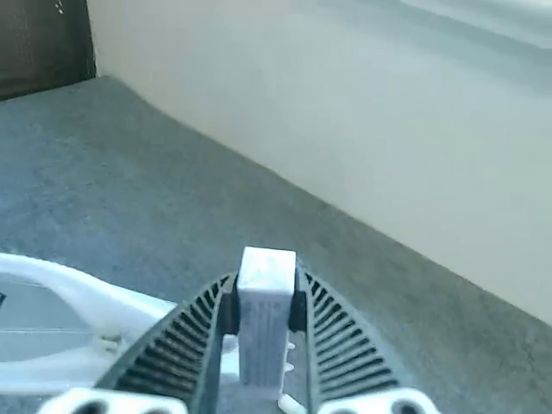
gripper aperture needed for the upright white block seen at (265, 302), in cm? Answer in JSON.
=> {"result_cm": 1.6}
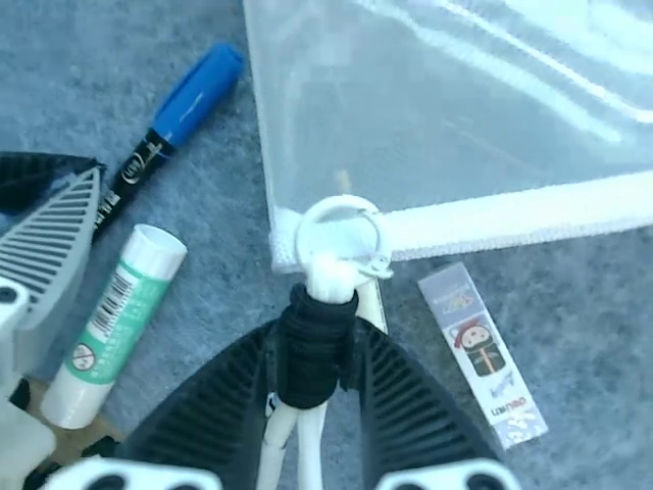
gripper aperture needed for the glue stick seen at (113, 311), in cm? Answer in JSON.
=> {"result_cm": 1.9}
